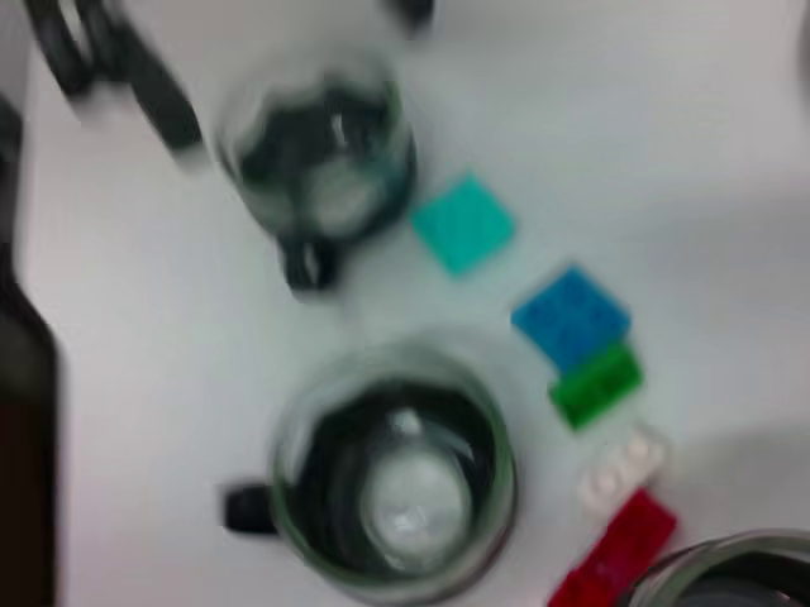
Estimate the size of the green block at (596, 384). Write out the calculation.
True size ~ 3.0 cm
Opposite edges: (559, 411), (634, 359)
Size in the image = sqrt((634 - 559)**2 + (411 - 359)**2) = 91 px
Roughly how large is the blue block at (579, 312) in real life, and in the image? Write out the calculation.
True size ~ 3.0 cm
Opposite edges: (543, 349), (601, 291)
Size in the image = sqrt((601 - 543)**2 + (349 - 291)**2) = 82 px
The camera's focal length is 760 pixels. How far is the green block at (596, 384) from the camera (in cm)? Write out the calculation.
Distance = focal length * true size / size in the image = 760 * 3.0 / 91 = 25.1 cm
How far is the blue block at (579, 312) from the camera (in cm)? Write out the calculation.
Distance = focal length * true size / size in the image = 760 * 3.0 / 82 = 27.8 cm
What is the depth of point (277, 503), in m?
0.230
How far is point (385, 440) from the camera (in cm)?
25.8
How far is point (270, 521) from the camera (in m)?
0.247
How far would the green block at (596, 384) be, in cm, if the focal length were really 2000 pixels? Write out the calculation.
Distance = focal length * true size / size in the image = 2000 * 3.0 / 91 = 65.9 cm
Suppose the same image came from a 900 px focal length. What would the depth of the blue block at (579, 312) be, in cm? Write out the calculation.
Distance = focal length * true size / size in the image = 900 * 3.0 / 82 = 32.9 cm
